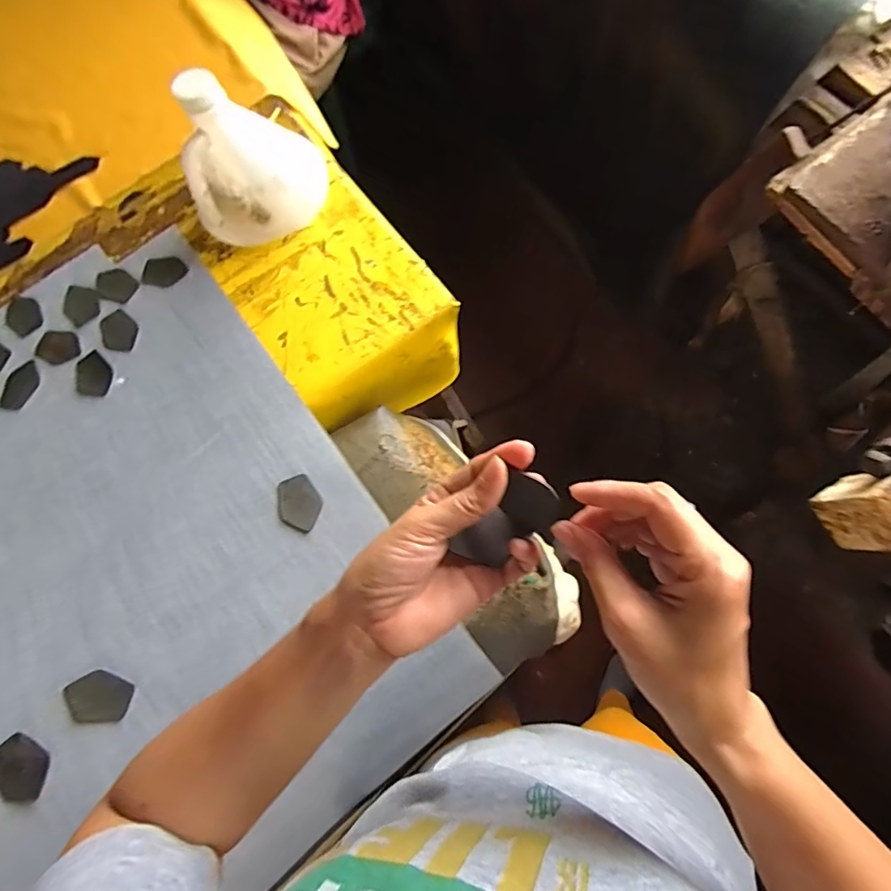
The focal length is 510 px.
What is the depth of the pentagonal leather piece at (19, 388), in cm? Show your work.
Edge pixels: (35, 363), (0, 407)
Real size ≈ 6.3 cm
Apparent size = √((35 - 0)² + (407 - 363)²) = 56 px
Depth = focal length · real size / apparent size = 510 · 6.3 / 56 = 57.4 cm
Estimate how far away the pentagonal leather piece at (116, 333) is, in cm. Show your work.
Edge pixels: (119, 308), (119, 352)
Real size ≈ 4.8 cm
Apparent size = 352 - 308 = 44 px
Depth = focal length · real size / apparent size = 510 · 4.8 / 44 = 55.6 cm
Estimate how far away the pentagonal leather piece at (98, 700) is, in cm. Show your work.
Edge pixels: (62, 694), (134, 694)
Real size ≈ 6.1 cm
Apparent size = 134 - 62 = 72 px
Depth = focal length · real size / apparent size = 510 · 6.1 / 72 = 43.2 cm
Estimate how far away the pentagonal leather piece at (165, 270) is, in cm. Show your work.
Edge pixels: (142, 270), (189, 270)
Real size ≈ 5.3 cm
Apparent size = 189 - 142 = 47 px
Depth = focal length · real size / apparent size = 510 · 5.3 / 47 = 57.5 cm
